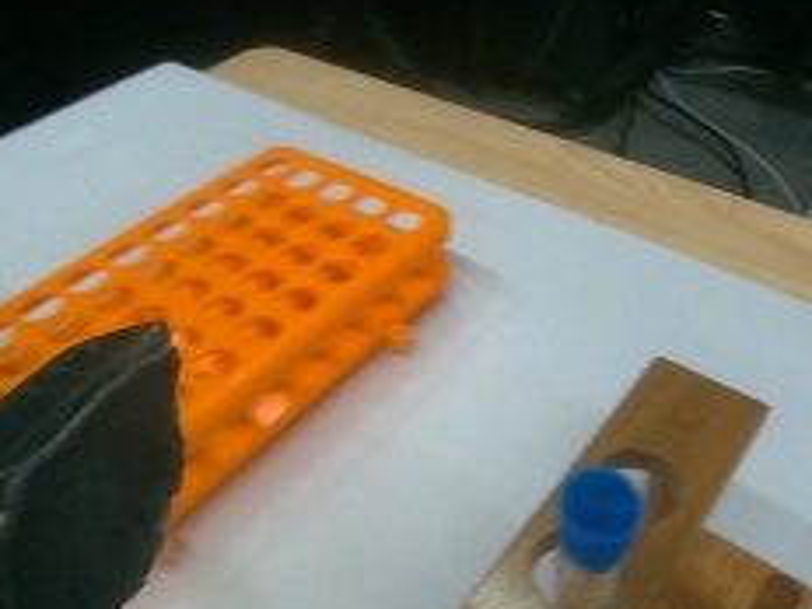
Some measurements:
1. Which is at less depth: the blue cap at pixel column 600, row 505 or the orange rack? Tell me briefly.
The blue cap is the nearer one.
2. gripper aperture needed for the blue cap at pixel column 600, row 505? [m] Tell me briefly.
It's about 0.015 metres across.
